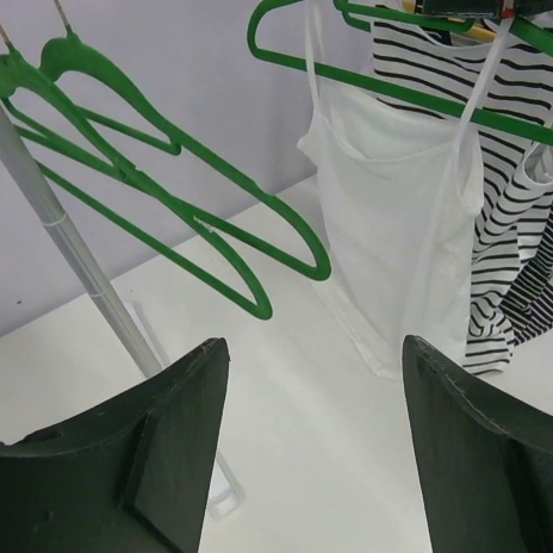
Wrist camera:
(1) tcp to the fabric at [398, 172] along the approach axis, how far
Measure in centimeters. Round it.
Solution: 34 cm from the fingertips.
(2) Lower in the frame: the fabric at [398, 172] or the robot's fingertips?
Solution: In the frame, the robot's fingertips appear lower than the fabric at [398, 172].
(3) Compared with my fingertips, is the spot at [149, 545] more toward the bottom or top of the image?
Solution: The spot at [149, 545] is closer to the bottom edge than the fingertips.
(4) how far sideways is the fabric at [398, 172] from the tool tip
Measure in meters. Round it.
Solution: That's 0.09 m right.
